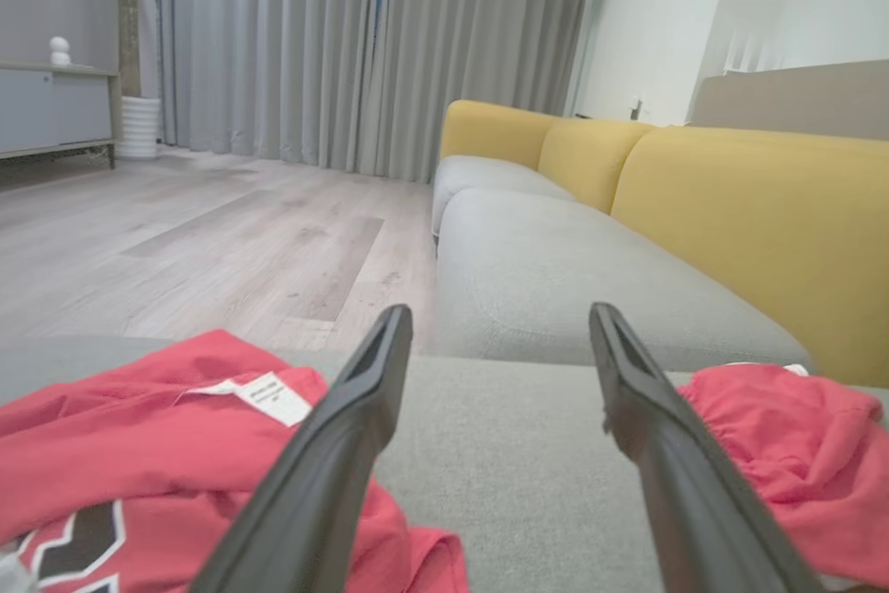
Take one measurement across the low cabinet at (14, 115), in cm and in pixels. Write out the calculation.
True size ~ 35.2 cm
Edges: (14, 62), (14, 156)
Size in pixels = 156 - 62 = 94 px
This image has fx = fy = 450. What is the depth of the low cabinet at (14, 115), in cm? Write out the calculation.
Distance = focal length * true size / size in pixels = 450 * 35.2 / 94 = 168.5 cm
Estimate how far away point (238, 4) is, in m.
2.98
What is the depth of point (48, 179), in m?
1.92
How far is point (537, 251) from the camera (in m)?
0.84
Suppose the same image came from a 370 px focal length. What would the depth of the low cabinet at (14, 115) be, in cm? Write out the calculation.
Distance = focal length * true size / size in pixels = 370 * 35.2 / 94 = 138.6 cm
